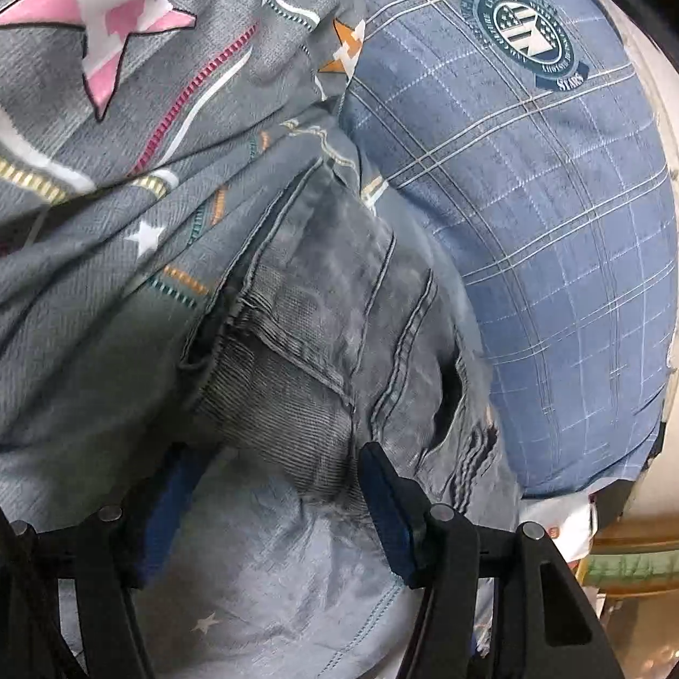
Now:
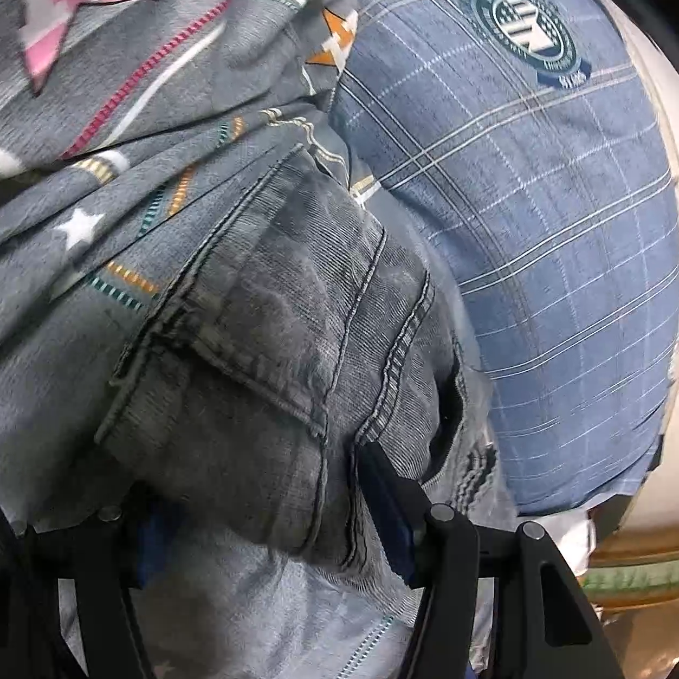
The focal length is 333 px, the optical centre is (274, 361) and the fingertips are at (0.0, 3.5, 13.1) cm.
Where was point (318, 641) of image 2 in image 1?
[340, 598]
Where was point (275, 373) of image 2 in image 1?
[317, 356]
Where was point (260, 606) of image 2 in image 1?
[293, 561]
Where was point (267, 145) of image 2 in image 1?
[288, 156]
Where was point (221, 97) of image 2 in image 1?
[249, 115]
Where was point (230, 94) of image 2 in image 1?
[256, 111]
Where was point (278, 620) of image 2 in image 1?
[308, 574]
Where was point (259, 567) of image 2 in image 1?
[292, 525]
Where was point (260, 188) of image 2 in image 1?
[292, 201]
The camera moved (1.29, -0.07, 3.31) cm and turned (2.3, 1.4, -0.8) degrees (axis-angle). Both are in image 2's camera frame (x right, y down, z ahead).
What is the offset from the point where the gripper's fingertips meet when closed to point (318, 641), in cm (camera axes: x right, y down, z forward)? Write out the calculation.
Match in image 1: (340, 598)
Lens distortion: too large to triangulate
Estimated depth ≈ 17.0 cm
Right of the camera ≈ 3.1 cm
Down from the camera ≈ 19.6 cm
Offset = (right, down, depth) - fingertips = (3.1, 19.6, 17.0) - (0.0, 3.5, 13.1) = (3.1, 16.1, 3.9) cm
Would closing now pinch that exact spot? no
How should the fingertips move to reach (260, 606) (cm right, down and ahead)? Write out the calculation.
Match in image 1: (293, 561)
Lens distortion: too large to triangulate
Estimated depth ≈ 14.4 cm
Right of the camera ≈ -0.8 cm
Down from the camera ≈ 13.2 cm
Offset = (right, down, depth) - fingertips = (-0.8, 13.2, 14.4) - (0.0, 3.5, 13.1) = (-0.8, 9.7, 1.3) cm
Would closing now pinch that exact spot? no
